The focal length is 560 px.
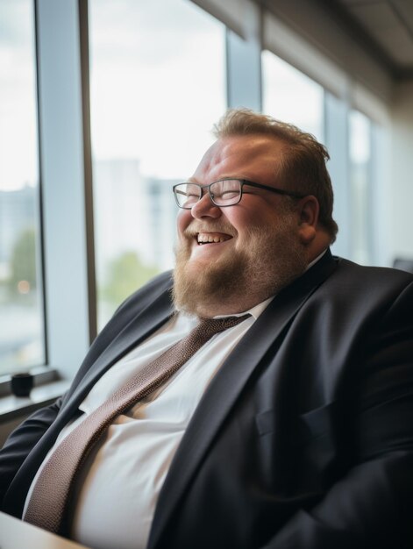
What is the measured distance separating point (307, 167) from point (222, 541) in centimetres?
99

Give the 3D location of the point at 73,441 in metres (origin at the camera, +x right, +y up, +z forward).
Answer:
(-0.32, -0.40, 1.35)

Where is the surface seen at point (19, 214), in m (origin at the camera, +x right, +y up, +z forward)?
(-0.76, 0.24, 2.28)

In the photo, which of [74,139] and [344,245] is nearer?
[74,139]

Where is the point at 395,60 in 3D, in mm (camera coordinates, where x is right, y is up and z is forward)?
(2177, 2475, 6492)

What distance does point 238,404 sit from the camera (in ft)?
3.94

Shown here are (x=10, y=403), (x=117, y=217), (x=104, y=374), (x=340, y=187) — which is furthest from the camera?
(x=340, y=187)

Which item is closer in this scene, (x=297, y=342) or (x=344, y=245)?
(x=297, y=342)

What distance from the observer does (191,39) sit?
11.1 ft

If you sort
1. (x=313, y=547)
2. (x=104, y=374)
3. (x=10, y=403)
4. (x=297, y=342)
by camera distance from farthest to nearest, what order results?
(x=10, y=403)
(x=104, y=374)
(x=297, y=342)
(x=313, y=547)

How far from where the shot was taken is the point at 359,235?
6867mm

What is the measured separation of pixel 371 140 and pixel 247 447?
6792 millimetres

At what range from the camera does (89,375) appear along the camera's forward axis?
1.61 metres

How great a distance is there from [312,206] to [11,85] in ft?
4.45

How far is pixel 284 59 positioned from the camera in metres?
4.03

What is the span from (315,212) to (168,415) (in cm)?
70

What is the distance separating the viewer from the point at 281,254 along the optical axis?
1490 millimetres

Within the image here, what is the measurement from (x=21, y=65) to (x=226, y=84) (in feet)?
5.24

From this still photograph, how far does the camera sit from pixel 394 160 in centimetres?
735

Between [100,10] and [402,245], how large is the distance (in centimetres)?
572

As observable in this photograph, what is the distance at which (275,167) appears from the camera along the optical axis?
61.1 inches

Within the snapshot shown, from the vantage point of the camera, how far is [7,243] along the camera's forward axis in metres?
2.22

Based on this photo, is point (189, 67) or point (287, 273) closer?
point (287, 273)
